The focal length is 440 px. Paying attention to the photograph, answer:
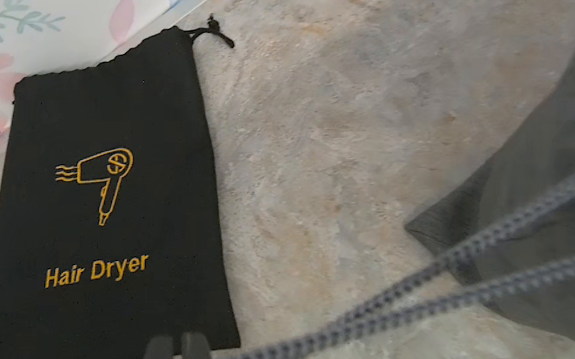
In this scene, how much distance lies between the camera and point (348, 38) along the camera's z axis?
36.9cm

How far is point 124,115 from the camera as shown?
370 mm

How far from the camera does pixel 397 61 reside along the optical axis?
0.35 meters

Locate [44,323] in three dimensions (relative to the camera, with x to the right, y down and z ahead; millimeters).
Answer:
(-181, 101, 316)

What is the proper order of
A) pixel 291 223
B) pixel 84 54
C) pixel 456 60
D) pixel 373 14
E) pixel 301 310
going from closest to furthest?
pixel 301 310
pixel 291 223
pixel 456 60
pixel 373 14
pixel 84 54

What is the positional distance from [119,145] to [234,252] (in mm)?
134

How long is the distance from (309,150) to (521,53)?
0.15m

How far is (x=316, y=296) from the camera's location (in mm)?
305

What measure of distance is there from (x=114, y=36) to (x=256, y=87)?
17.6cm

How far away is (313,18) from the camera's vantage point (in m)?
0.38

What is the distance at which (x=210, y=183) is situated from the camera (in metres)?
0.33

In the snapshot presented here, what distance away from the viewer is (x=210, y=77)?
0.38 m

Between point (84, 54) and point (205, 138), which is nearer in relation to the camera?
point (205, 138)

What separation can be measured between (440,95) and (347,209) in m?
0.10

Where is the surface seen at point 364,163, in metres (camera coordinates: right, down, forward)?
(0.049, -0.013, 0.330)

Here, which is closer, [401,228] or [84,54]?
[401,228]

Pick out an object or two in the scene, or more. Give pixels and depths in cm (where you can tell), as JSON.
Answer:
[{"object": "back black pouch", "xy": [99, 219], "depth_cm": 34.3}, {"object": "drawstring", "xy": [440, 306]}]

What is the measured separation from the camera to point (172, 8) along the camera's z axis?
44.1 centimetres
